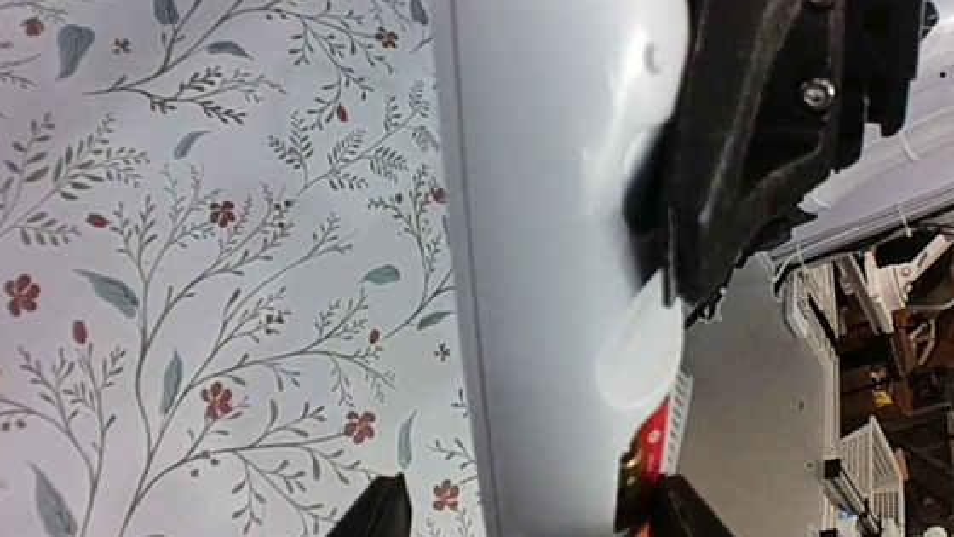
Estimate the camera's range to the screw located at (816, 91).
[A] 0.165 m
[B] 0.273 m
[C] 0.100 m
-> C
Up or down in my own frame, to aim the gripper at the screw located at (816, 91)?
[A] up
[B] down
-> A
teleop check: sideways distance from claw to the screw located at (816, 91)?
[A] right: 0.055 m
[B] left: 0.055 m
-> A
